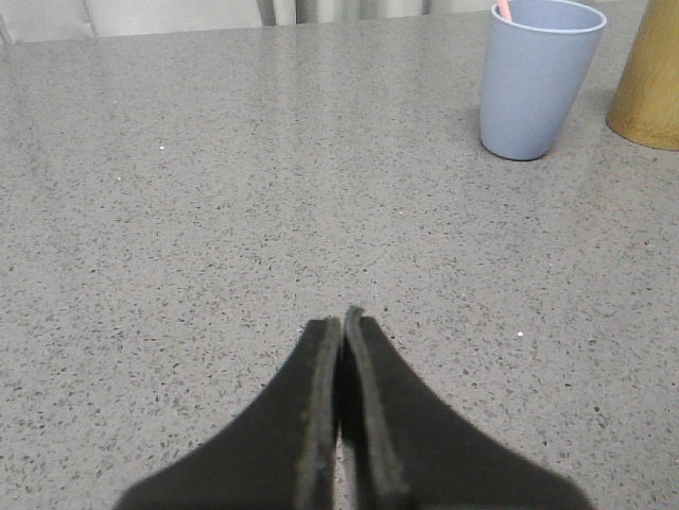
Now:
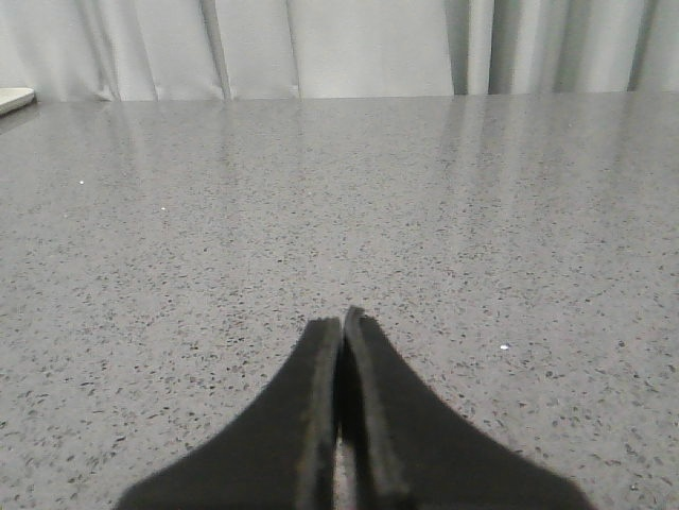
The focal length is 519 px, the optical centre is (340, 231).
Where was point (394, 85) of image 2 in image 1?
[198, 18]
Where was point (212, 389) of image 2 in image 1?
[43, 428]
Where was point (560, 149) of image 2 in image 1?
[357, 97]
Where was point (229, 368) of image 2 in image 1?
[56, 403]
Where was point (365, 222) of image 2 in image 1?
[177, 210]
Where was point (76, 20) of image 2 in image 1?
out of view
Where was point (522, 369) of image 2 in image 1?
hidden
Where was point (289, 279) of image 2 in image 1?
[105, 292]
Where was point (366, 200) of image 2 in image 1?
[177, 181]
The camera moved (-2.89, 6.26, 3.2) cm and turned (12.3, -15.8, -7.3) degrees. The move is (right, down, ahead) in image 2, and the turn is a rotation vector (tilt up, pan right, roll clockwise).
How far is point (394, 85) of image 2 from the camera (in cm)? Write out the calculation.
Match in image 1: (198, 18)
Lens distortion: small
Corrected for the turn = (198, 18) rotated by (-12.3, 15.8, 7.3) degrees = (367, 138)
Shift in y = 138 - 85 = 53 px
Pixels from centre = 138 - 231 = -93 px
Depth = (focal length * move down - pixels from centre * move ahead) / shift = (519 * 6.26 - (-93) * 3.2) / 53 = (3248.94 - (-297.6)) / 53 = 3546.54 / 53 = 66.9 cm
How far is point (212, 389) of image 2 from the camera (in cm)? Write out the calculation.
Match in image 1: (43, 428)
Lens distortion: small
Corrected for the turn = (43, 428) rotated by (-12.3, 15.8, 7.3) degrees = (164, 504)
Shift in y = 504 - 389 = 115 px
Pixels from centre = 504 - 231 = 273 px
Depth = (focal length * move down - pixels from centre * move ahead) / shift = (519 * 6.26 - 273 * 3.2) / 115 = (3248.94 - 873.6) / 115 = 2375.34 / 115 = 20.7 cm
